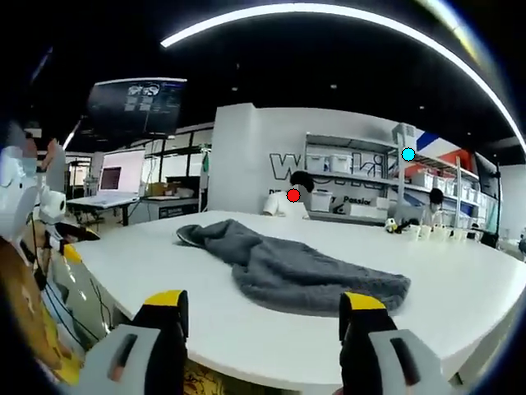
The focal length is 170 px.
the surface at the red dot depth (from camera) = 175.4cm.
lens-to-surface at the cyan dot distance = 252.4cm.
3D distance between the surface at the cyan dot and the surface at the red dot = 296.2cm.
